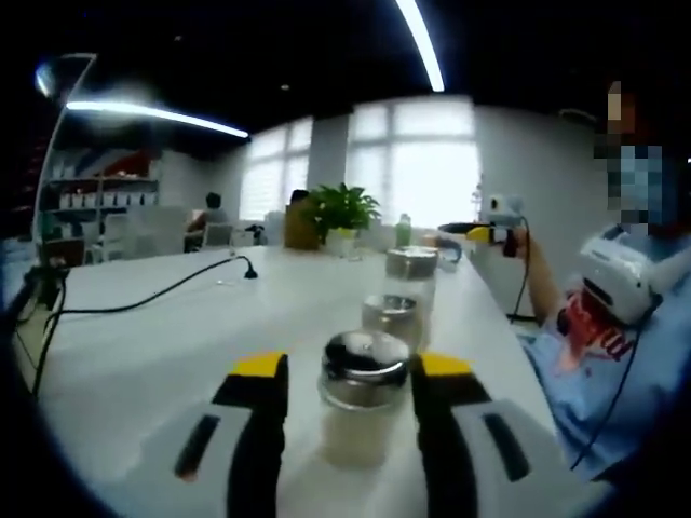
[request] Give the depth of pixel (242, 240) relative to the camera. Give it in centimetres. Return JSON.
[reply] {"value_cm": 324.5}
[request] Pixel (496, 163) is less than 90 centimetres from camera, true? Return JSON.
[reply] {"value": false}
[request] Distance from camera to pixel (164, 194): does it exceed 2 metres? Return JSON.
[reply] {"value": true}
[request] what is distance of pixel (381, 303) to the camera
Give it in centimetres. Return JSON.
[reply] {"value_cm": 18.0}
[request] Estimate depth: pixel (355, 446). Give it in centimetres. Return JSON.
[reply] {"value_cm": 11.7}
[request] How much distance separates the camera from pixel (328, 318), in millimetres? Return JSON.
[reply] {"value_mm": 353}
